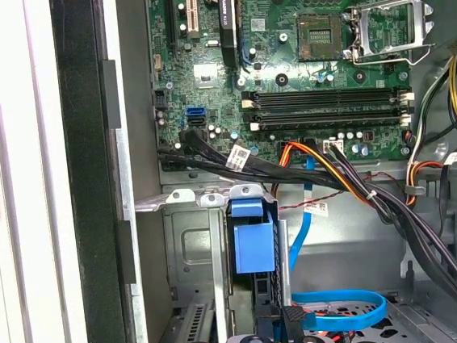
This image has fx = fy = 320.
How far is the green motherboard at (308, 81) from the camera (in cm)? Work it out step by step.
True size ≈ 24.5 cm
Edge pixels: (153, 81), (408, 81)
Size in pixels = 408 − 153 = 255 px
Distance from the camera = focal length × true size ÷ size in pixels = 320 × 24.5 ÷ 255 = 30.7 cm
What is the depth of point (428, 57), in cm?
30.2
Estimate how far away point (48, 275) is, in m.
0.157
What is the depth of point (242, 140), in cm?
30.4
